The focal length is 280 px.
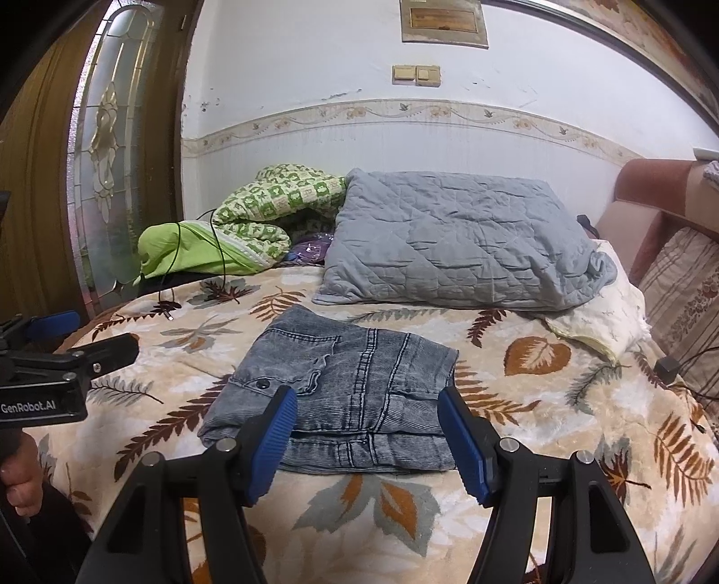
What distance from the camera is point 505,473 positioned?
0.064 m

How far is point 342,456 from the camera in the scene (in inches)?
7.81

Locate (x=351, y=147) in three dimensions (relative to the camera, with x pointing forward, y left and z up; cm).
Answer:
(85.5, 4.6, 60.8)

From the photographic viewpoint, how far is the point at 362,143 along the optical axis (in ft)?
2.762

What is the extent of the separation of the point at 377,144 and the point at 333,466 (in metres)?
0.966

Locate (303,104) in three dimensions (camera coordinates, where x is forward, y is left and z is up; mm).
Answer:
(807, 235, 815)

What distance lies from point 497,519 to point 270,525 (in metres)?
0.194

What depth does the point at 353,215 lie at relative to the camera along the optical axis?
2.005 feet

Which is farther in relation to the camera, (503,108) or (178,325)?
(503,108)

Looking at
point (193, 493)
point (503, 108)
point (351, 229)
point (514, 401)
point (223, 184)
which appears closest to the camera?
point (193, 493)

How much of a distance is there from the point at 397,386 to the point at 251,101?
123.3 cm

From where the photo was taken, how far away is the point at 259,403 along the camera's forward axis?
23.3 cm

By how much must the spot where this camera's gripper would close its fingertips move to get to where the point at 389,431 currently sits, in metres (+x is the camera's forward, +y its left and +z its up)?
(0.078, -0.019, -0.054)

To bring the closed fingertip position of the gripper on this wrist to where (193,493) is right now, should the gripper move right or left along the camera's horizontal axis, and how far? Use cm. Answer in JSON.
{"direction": "left", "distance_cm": 5.4}

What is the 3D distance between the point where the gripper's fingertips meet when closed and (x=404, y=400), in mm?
103

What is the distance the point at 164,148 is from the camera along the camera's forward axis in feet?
2.615

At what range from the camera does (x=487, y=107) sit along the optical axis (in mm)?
684

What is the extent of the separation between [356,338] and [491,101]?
37.89 inches

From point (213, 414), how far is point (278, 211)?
58.0cm

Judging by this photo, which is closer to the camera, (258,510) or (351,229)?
(258,510)

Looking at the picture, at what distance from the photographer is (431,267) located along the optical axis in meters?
0.503

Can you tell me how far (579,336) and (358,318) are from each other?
1.377 ft

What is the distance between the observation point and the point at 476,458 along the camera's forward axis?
0.071 metres

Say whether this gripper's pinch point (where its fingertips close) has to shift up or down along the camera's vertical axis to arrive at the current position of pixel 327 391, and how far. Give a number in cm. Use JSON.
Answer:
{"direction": "down", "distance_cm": 3.1}

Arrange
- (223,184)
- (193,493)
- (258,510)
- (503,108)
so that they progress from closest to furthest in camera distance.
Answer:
(193,493), (258,510), (503,108), (223,184)

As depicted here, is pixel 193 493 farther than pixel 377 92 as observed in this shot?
No

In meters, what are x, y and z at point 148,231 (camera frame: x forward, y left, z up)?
(0.533, 0.562, 0.226)
